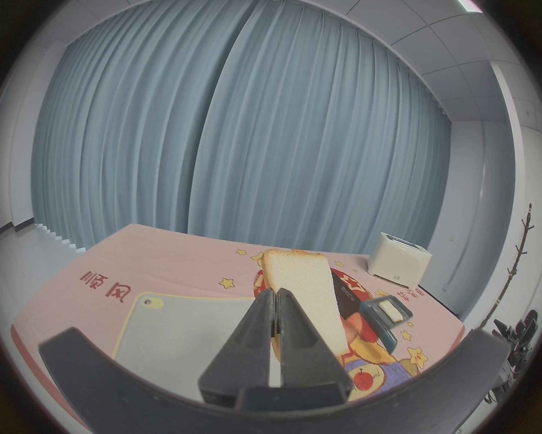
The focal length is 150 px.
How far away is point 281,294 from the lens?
0.077 metres

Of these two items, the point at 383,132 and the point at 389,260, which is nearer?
the point at 389,260

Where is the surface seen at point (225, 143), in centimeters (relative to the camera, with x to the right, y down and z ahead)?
(-29.6, -48.3, 88.0)

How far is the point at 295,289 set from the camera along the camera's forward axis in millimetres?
88

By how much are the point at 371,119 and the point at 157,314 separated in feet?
5.482

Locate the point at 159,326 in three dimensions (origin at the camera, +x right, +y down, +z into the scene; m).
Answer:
(-0.184, 0.181, 0.172)

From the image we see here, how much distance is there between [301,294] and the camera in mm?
88

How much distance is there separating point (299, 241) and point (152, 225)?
1.163 m

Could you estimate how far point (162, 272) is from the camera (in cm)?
29.5

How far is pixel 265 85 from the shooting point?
802 mm

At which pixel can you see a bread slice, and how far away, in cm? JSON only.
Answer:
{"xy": [305, 282], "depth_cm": 9.4}

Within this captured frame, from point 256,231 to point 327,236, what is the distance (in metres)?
0.619

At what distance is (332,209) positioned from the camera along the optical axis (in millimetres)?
1138

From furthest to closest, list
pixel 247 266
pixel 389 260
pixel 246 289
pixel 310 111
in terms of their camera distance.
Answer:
1. pixel 310 111
2. pixel 389 260
3. pixel 247 266
4. pixel 246 289

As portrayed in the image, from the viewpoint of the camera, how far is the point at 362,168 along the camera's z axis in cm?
109.6

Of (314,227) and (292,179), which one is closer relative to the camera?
(292,179)

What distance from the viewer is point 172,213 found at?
92.2cm

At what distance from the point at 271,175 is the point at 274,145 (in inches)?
8.14
